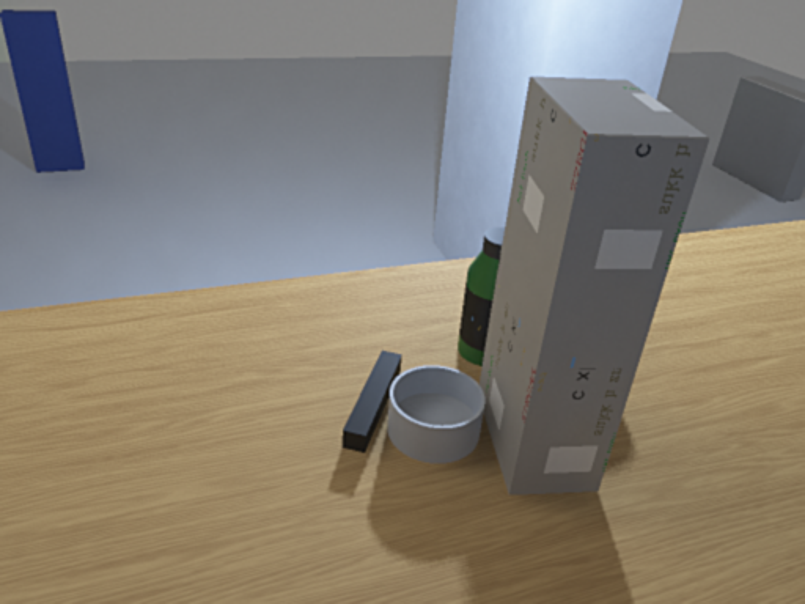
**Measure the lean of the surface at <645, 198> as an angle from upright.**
0°

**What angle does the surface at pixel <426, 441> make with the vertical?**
0°

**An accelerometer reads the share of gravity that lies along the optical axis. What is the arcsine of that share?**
33°

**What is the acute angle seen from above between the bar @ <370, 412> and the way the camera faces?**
12°

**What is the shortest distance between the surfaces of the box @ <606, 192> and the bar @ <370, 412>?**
6 cm

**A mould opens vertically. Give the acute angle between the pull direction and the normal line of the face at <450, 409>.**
0°

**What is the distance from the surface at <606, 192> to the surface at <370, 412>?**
23 cm

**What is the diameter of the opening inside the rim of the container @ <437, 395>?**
6 cm

